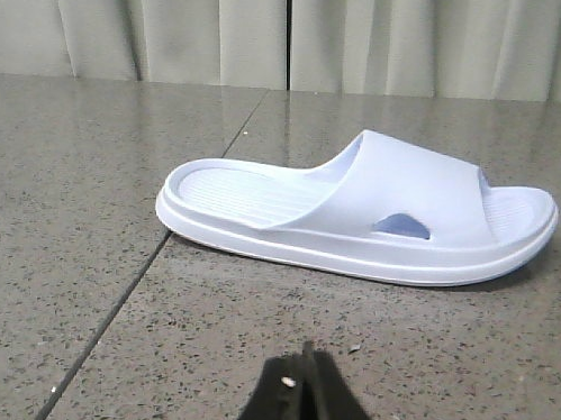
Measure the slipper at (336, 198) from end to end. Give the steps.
Physical span ≈ 23.0 cm
Edges: (176, 168), (548, 238)
Span in pixels = √((548 − 176)² + (238 − 168)²) = 379 px
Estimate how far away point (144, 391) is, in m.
0.226
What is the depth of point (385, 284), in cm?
30.5
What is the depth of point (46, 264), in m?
0.314
